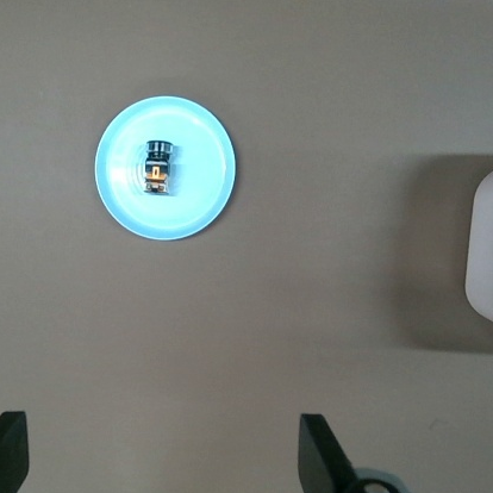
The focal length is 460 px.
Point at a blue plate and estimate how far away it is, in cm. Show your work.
Location: (206, 206)
Endpoints: (164, 97), (164, 239)
Size in the image = 239 − 97 = 142 px
Real size ≈ 18.6 cm
Depth = focal length × real size ÷ size in the image = 460 × 18.6 ÷ 142 = 60.3 cm
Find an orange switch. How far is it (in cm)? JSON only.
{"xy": [158, 168], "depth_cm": 58.9}
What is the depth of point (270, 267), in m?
0.623
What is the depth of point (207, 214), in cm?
61.0
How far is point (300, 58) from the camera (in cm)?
59.0
